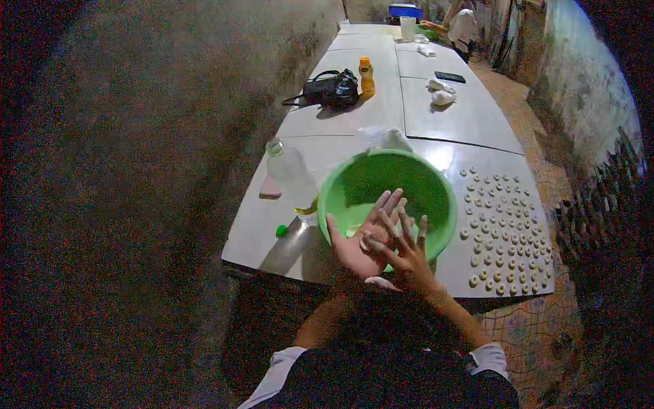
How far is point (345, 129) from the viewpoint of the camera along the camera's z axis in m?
0.697

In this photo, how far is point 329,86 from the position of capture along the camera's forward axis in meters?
0.821

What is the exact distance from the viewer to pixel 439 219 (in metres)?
0.389

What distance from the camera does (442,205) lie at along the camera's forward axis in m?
0.395

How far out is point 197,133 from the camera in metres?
0.600

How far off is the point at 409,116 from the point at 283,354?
0.813 m

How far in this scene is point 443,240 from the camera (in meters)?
0.371

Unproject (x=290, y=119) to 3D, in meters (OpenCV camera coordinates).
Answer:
(-0.173, -0.391, 0.827)

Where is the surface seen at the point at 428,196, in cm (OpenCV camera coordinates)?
(21.2, -3.3, 41.9)

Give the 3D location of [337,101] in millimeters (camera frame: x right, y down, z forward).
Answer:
(25, -452, 779)

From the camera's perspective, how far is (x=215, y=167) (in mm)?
592

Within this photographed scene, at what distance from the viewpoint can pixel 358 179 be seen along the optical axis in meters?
0.499

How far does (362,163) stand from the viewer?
497 mm
